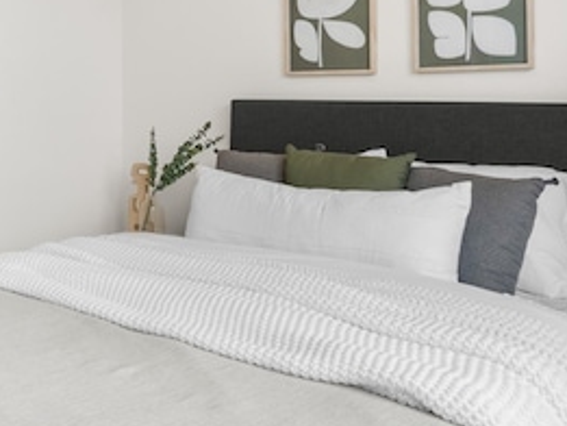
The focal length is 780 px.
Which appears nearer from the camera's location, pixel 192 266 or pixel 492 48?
pixel 192 266

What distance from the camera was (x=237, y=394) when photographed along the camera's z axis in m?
1.52

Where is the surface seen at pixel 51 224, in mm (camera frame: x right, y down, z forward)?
(-1163, 70, 3818)

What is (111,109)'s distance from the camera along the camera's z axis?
4116 millimetres

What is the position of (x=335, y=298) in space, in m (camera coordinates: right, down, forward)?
(0.11, 0.19, 1.93)

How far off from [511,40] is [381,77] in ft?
1.74

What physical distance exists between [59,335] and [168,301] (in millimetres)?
292

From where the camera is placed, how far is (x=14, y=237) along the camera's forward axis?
11.9 ft

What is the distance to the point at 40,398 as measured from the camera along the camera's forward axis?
1424 mm

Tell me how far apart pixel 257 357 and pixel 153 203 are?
7.24 ft

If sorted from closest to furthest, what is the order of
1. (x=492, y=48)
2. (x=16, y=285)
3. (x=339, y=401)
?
(x=339, y=401), (x=16, y=285), (x=492, y=48)

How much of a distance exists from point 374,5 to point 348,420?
86.5 inches

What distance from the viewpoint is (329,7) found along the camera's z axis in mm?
3365

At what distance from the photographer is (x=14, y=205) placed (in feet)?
11.8

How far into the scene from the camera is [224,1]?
12.1 feet

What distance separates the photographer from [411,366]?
159 centimetres

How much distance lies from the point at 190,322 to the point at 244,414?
0.44 metres

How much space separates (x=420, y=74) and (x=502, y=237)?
0.95 m

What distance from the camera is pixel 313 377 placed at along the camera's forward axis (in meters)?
1.62

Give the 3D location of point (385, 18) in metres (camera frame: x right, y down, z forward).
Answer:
(0.40, -0.80, 3.26)

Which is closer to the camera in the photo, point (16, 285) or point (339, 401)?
point (339, 401)

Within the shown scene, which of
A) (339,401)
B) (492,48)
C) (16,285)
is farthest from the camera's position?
(492,48)
